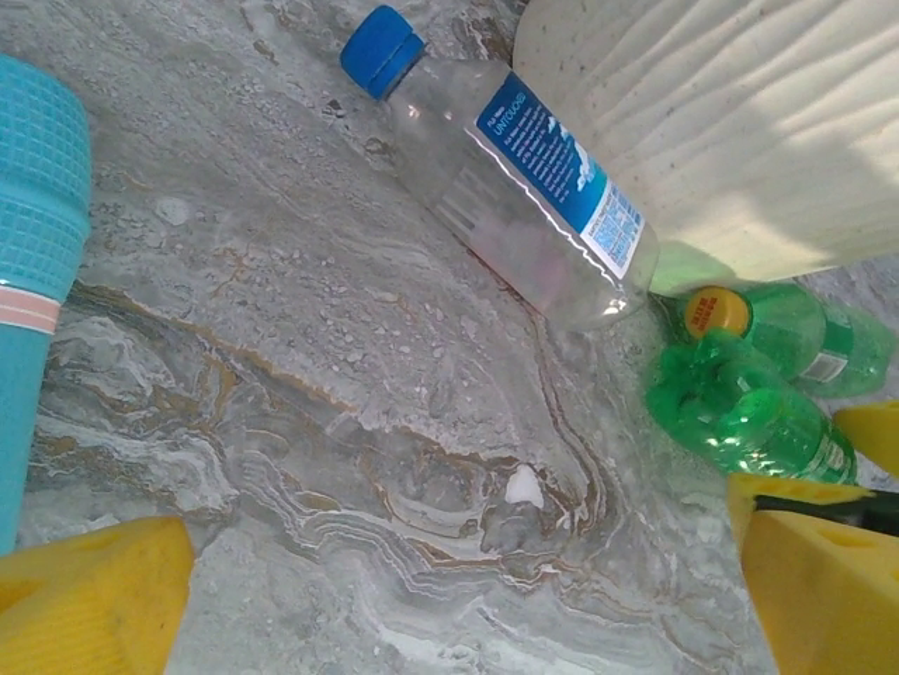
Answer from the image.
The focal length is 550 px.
Which is more near to the fingers, the blue cap at (379, 52) or the blue-capped bottle at (485, 155)?
blue-capped bottle
